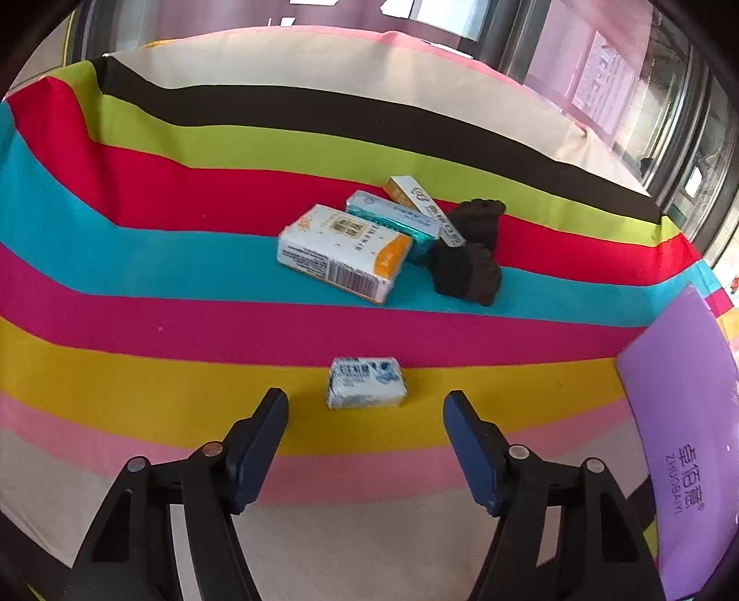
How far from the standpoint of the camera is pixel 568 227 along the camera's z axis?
0.264 metres

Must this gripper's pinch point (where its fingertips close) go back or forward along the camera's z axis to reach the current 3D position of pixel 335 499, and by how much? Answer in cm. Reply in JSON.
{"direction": "back", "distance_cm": 3.2}

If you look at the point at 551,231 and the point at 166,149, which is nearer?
the point at 166,149

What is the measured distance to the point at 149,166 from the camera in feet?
0.504

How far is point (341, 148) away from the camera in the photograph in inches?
8.22

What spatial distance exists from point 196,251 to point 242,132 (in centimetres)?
11.4

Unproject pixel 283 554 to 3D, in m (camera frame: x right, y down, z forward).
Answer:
(-0.032, 0.090, 0.078)

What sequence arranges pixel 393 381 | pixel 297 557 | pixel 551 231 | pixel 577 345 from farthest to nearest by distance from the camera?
pixel 551 231, pixel 577 345, pixel 393 381, pixel 297 557

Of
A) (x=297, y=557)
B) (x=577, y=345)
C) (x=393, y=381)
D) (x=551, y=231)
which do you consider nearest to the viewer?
(x=297, y=557)

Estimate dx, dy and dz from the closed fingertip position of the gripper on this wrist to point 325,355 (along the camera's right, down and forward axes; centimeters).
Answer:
(-1.9, -1.6, 1.0)

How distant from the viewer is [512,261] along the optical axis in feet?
0.760

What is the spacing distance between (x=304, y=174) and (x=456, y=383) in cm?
19.5

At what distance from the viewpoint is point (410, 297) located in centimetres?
17.7

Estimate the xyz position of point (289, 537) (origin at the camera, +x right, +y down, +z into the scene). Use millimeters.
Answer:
(-29, 85, 84)

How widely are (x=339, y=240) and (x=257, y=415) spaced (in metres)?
0.106

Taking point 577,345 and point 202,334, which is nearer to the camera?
point 202,334

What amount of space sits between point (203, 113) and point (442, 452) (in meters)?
0.301

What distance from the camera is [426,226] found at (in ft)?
0.608

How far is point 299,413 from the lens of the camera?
11.9cm

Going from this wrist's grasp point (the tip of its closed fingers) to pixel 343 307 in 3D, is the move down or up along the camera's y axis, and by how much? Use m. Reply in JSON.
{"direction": "up", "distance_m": 0.041}

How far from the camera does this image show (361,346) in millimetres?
149

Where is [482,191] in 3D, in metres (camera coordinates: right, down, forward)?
(0.114, -0.123, 0.243)

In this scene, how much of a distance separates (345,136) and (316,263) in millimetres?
130

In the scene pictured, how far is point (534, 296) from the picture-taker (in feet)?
0.692

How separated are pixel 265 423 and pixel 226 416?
3.4cm

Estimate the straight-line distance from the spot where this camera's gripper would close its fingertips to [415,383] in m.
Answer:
0.028

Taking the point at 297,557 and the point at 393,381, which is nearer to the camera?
the point at 297,557
